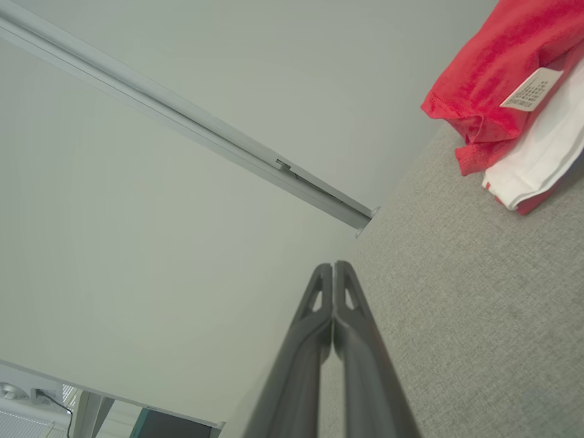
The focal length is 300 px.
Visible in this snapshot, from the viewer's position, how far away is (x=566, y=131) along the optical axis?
0.491 feet

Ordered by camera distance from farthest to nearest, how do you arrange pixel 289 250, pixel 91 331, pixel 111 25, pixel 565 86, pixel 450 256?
pixel 91 331, pixel 289 250, pixel 111 25, pixel 450 256, pixel 565 86

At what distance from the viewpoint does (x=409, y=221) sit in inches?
11.93

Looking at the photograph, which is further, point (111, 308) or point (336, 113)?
point (111, 308)

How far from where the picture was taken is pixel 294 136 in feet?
2.233

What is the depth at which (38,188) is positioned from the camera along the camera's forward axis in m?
0.776

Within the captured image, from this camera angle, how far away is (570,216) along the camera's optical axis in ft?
0.481

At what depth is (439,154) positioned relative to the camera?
0.327 metres

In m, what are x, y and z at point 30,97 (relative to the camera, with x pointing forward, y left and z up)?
(0.690, 0.544, 0.252)

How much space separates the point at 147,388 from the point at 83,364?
0.215m

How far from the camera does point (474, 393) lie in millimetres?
144

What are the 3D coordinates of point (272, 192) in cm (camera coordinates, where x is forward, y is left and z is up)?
(74.1, 4.8, 6.2)

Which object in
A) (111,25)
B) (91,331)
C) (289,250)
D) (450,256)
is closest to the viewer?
(450,256)

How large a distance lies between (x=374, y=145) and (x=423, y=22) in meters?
0.245

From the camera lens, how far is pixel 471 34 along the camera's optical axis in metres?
0.568

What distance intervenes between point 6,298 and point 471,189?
121.3cm

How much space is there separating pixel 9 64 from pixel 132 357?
0.825m

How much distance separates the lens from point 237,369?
3.241 feet

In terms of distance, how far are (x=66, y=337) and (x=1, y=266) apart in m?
0.272

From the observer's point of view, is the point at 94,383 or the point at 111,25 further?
the point at 94,383

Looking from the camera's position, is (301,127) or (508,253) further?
(301,127)

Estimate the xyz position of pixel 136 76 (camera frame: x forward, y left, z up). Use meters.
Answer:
(0.659, 0.311, 0.285)

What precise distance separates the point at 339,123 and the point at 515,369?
0.599 metres
